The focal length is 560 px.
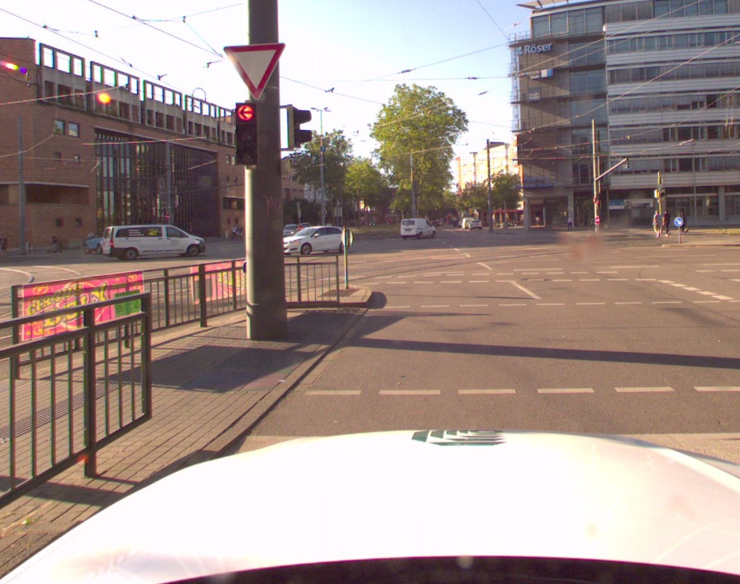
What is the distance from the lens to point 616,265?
54.1 feet

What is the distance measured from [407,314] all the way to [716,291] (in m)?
6.50

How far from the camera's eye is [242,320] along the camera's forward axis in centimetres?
959

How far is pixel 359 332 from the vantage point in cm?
812

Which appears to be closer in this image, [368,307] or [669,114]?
[368,307]

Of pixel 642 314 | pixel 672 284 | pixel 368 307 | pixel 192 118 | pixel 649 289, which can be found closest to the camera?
pixel 642 314

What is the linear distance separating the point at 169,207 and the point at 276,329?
199 ft

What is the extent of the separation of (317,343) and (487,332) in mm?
2255

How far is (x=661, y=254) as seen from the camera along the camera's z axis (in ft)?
64.6

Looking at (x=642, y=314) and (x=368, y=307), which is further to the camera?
(x=368, y=307)

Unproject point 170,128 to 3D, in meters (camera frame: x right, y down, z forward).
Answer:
(-26.85, -22.50, 79.40)

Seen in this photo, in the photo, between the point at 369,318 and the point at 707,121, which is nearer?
the point at 369,318

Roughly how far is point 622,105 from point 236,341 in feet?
191

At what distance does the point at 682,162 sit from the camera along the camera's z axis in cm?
5863

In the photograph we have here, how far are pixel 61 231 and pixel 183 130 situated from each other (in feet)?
86.4

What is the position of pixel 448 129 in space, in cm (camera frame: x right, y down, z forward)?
(954, -1898, 6390)

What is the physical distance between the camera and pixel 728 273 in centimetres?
1360

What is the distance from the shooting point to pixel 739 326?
7.24 meters

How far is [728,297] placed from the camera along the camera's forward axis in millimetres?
9772

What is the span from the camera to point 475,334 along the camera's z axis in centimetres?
760

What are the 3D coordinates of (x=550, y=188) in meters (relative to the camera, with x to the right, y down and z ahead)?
(20.63, -11.44, 60.14)

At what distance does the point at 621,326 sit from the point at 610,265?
9.95m

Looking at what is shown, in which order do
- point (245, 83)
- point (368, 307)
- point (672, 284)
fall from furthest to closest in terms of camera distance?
point (672, 284) → point (368, 307) → point (245, 83)
